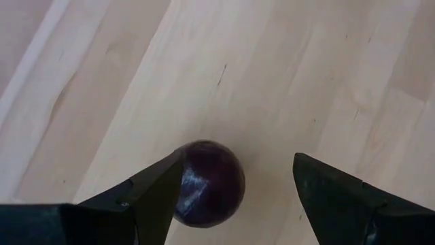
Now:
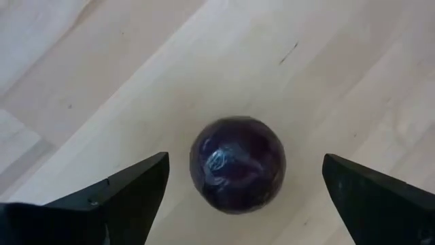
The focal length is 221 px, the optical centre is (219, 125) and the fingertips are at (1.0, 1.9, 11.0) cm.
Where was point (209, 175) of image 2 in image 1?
[180, 199]
